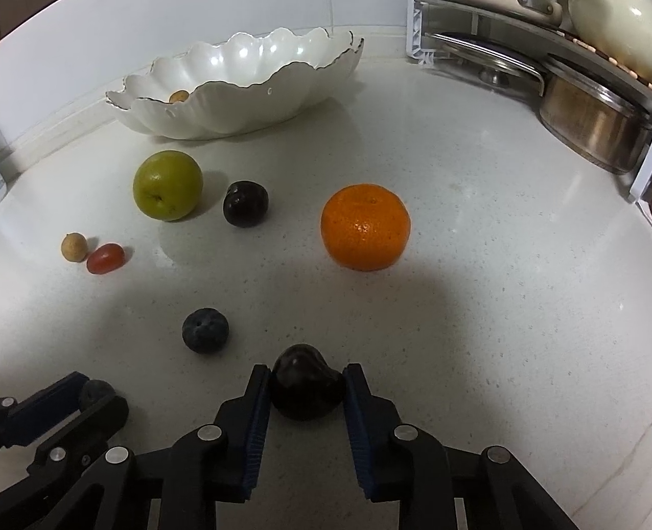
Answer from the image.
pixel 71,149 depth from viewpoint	33.9 centimeters
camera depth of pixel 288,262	17.1 centimeters
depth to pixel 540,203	20.3 centimeters
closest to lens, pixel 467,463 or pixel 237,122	pixel 467,463
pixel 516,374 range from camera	12.4 centimeters
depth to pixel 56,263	18.4 centimeters
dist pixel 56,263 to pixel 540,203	38.6 centimeters
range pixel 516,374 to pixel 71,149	56.8 centimeters
